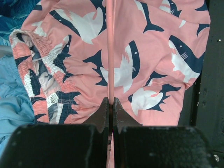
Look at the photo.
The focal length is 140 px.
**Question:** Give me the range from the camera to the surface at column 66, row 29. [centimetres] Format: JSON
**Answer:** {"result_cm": 27.0}

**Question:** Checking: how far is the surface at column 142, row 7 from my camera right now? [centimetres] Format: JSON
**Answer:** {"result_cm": 26.4}

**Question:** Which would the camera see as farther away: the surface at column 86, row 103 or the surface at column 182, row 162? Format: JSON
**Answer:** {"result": "surface at column 86, row 103"}

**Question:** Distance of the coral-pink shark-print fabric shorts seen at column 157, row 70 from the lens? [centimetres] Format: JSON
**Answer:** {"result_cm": 28.0}

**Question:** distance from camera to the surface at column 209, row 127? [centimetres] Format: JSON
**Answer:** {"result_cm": 32.3}

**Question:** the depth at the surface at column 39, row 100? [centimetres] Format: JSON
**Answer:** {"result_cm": 27.4}

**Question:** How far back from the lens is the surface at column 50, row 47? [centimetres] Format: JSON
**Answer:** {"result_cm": 25.5}

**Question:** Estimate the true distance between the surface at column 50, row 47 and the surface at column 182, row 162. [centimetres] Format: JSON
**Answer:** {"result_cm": 27.5}

